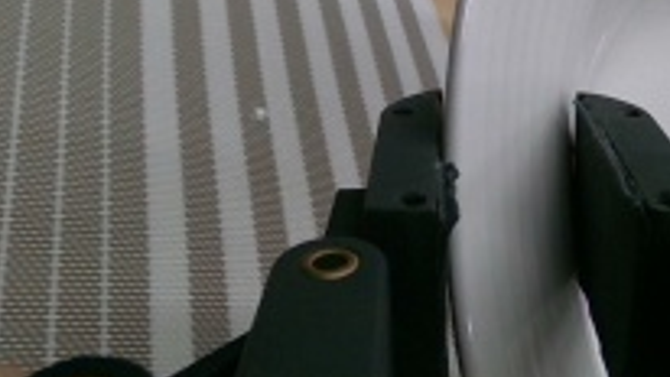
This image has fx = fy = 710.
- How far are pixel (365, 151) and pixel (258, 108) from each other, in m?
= 0.046
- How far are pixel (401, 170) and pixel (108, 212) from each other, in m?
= 0.161
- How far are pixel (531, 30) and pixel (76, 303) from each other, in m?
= 0.156
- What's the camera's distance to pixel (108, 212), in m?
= 0.226
